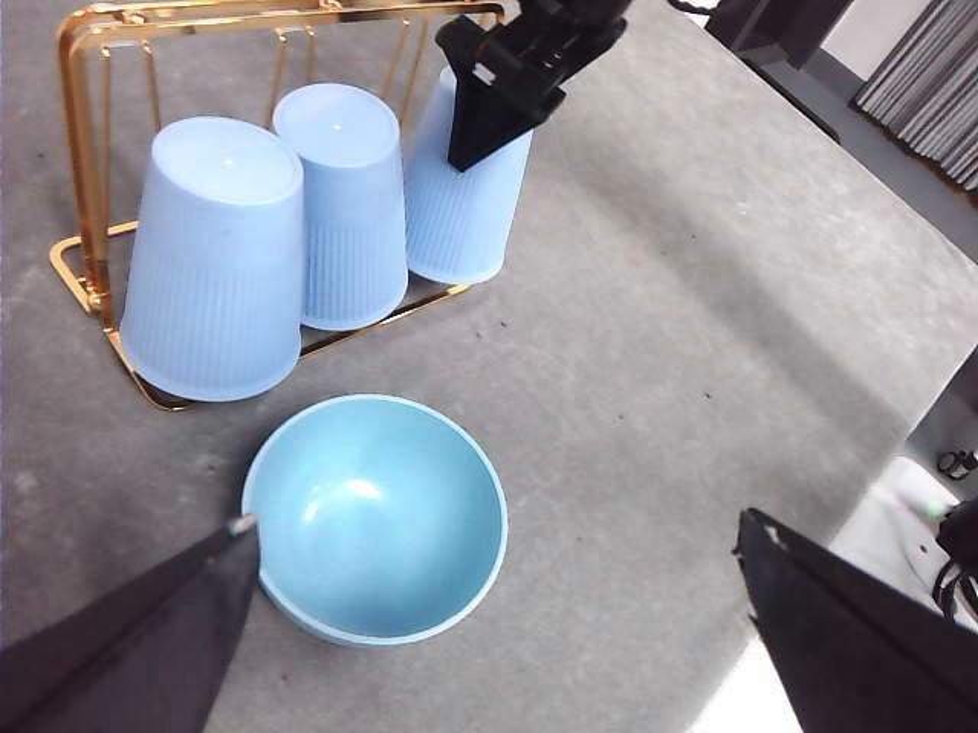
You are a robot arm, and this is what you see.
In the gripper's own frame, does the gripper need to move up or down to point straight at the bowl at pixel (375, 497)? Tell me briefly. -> Go down.
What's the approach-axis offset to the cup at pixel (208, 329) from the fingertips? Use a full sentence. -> Measured along the approach axis, the fingertips are short of the cup at pixel (208, 329) by 7.1 inches.
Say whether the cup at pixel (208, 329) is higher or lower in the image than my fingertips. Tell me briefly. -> In the image, the cup at pixel (208, 329) appears higher than the fingertips.
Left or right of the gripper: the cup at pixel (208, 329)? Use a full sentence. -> The cup at pixel (208, 329) is positioned to the gripper's left.
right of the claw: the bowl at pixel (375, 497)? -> nope
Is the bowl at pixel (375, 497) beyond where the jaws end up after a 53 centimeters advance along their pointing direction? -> nope
